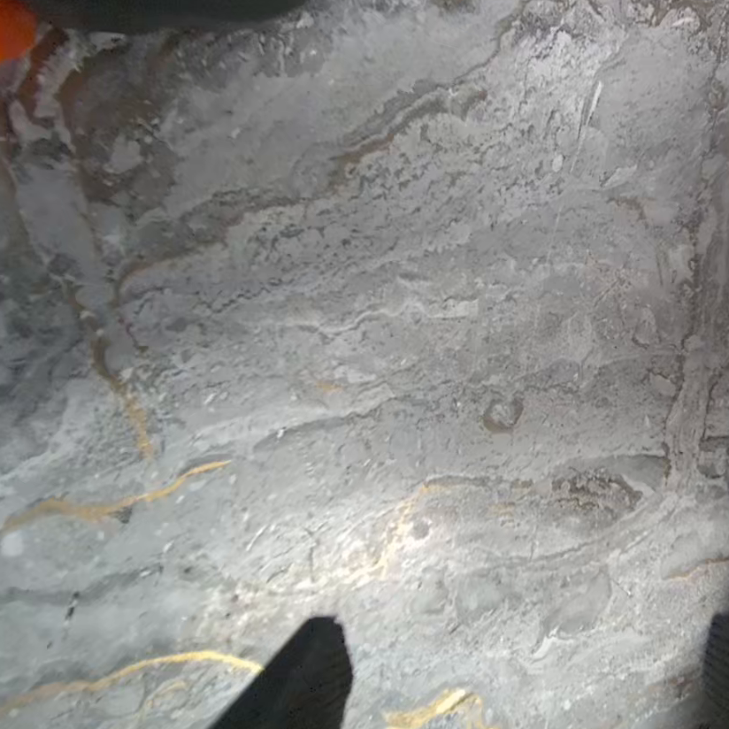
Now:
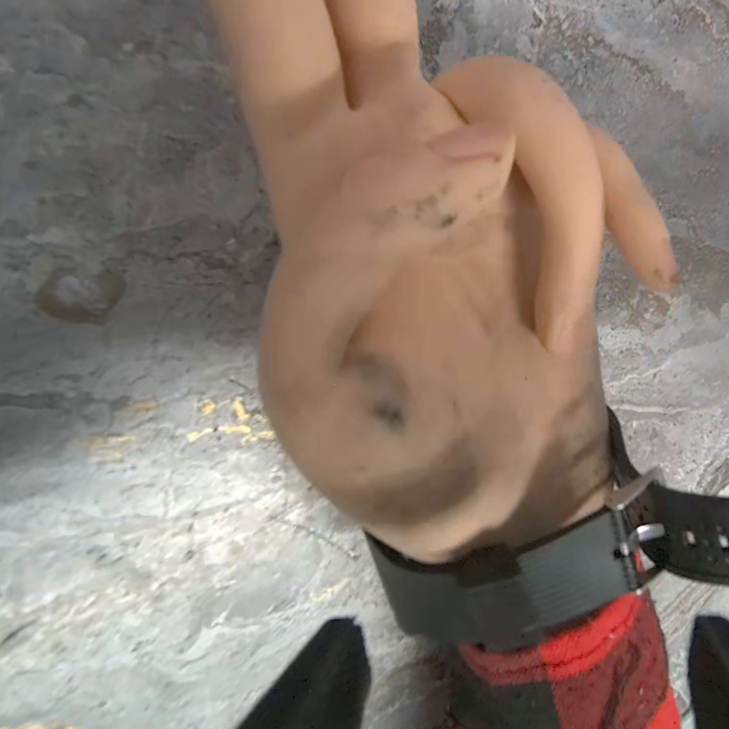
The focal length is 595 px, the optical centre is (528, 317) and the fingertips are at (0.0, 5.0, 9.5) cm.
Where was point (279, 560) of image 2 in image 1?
[587, 593]
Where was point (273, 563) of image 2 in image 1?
[584, 595]
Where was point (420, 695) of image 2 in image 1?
[666, 707]
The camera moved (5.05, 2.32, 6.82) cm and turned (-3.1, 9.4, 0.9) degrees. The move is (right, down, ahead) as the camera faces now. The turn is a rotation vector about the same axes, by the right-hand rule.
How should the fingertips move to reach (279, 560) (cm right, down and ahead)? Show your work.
Match in image 1: (587, 593)
Lens distortion: small
Without the rotation = (587, 593) rotated by (3.1, -9.4, -0.9) degrees = (493, 554)
Disparity in x = 493 - 279 = 214 px
Pixels from centre = 493 - 528 = -35 px
Depth = (focal length * move right - pixels from centre * move ahead) / disparity = (595 * 5.05 - (-35) * 6.82) / 214 = (3004.75 - (-238.7)) / 214 = 3243.45 / 214 = 15.2 cm
Right of the camera: about -6.3 cm
Down from the camera: about 5.8 cm
Offset = (right, down, depth) - fingertips = (-6.3, 5.8, 15.2) - (0.0, 5.0, 9.5) = (-6.3, 0.8, 5.7) cm
Would the fingertips close on that exact spot? no
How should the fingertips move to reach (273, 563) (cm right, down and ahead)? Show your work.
Match in image 1: (584, 595)
Lens distortion: small
Without the rotation = (584, 595) rotated by (3.1, -9.4, -0.9) degrees = (490, 556)
Disparity in x = 490 - 273 = 217 px
Pixels from centre = 490 - 528 = -38 px
Depth = (focal length * move right - pixels from centre * move ahead) / disparity = (595 * 5.05 - (-38) * 6.82) / 217 = (3004.75 - (-259.16)) / 217 = 3263.91 / 217 = 15.0 cm
Right of the camera: about -6.4 cm
Down from the camera: about 5.8 cm
Offset = (right, down, depth) - fingertips = (-6.4, 5.8, 15.0) - (0.0, 5.0, 9.5) = (-6.4, 0.8, 5.5) cm
Would the fingertips close on that exact spot? no
